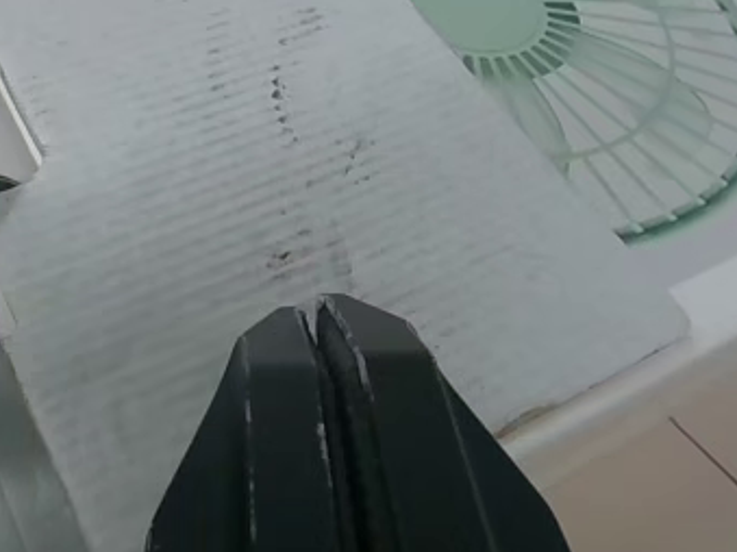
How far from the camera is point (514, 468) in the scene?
6.8 cm

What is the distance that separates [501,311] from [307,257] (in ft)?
0.081

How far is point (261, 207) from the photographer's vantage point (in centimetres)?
10.8

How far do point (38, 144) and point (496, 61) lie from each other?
7.1 centimetres

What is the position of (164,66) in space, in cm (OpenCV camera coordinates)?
(-2.8, -2.9, 11.5)

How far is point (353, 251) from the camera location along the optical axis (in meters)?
0.108

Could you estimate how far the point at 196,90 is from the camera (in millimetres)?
115

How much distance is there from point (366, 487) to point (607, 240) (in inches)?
2.53

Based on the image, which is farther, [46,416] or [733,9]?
[733,9]

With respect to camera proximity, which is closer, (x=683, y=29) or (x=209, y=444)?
(x=209, y=444)

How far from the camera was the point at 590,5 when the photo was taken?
14.8 centimetres

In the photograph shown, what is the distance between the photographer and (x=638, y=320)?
4.42 inches

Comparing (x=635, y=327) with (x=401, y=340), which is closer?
(x=401, y=340)

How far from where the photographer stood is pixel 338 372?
76 millimetres

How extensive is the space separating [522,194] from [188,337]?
0.164 feet

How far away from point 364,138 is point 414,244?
1.7cm

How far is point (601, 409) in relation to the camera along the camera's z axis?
4.16 inches

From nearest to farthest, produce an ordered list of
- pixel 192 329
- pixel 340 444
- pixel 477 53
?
1. pixel 340 444
2. pixel 192 329
3. pixel 477 53

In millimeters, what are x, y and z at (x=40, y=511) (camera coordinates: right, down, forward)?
(-57, 41, 142)

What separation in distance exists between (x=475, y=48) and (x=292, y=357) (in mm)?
76

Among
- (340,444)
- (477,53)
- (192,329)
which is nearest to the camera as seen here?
(340,444)

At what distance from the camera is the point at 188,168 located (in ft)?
0.355

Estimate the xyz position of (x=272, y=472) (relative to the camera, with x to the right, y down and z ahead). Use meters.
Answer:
(-0.007, 0.015, 0.065)
